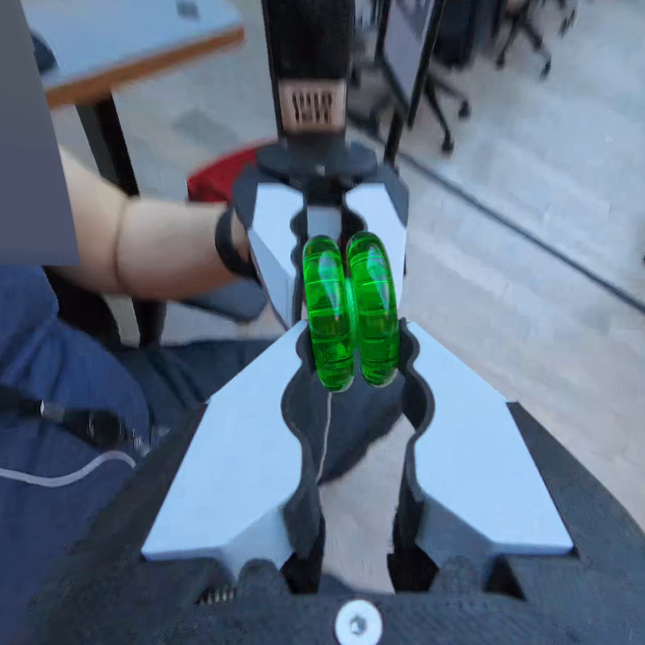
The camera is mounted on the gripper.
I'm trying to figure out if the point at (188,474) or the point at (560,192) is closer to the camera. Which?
Looking at the point at (188,474) and the point at (560,192), the camera sits closer to the point at (188,474).
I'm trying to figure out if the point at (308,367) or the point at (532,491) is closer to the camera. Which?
Looking at the point at (308,367) and the point at (532,491), the camera sits closer to the point at (532,491).
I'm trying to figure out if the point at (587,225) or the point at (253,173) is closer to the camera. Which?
Looking at the point at (587,225) and the point at (253,173), the camera sits closer to the point at (253,173).
